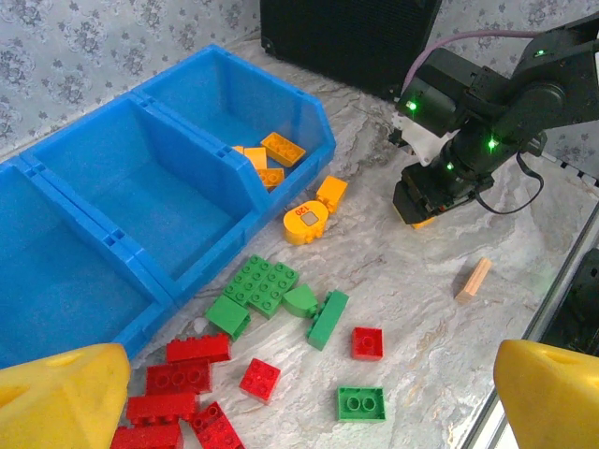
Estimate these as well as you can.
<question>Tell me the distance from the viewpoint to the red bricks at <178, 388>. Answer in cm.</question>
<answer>That's 37.2 centimeters.</answer>
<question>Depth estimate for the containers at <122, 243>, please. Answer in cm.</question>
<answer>Roughly 35.8 centimeters.</answer>
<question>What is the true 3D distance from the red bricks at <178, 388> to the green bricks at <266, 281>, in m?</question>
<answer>The distance is about 0.148 meters.</answer>
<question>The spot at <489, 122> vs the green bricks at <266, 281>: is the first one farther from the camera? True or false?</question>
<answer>False</answer>
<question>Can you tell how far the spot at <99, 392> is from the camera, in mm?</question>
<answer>Maybe 82 millimeters.</answer>
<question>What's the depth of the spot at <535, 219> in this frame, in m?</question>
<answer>Roughly 0.547 meters from the viewpoint.</answer>
